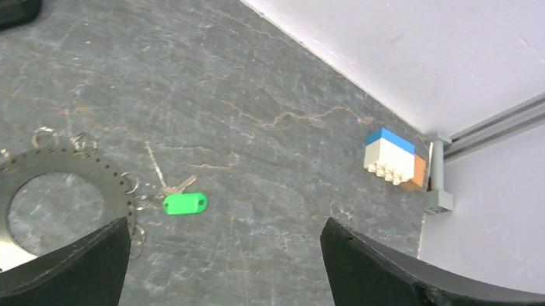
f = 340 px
Q1. Robot, is the green key at (183, 204) under 30 cm from your finger tips? Yes or no?
A1. Yes

